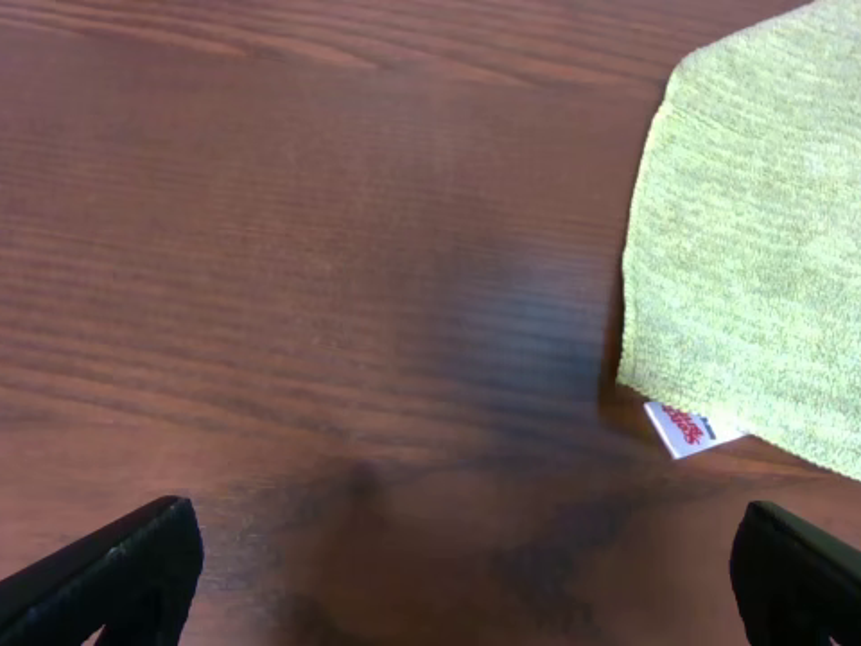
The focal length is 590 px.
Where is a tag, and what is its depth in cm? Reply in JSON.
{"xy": [686, 431], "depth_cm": 19.8}
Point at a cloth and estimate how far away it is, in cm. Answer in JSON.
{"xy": [829, 244], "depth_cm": 24.4}
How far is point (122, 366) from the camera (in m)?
0.19
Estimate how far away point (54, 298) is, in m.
0.20
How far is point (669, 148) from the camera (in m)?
0.26
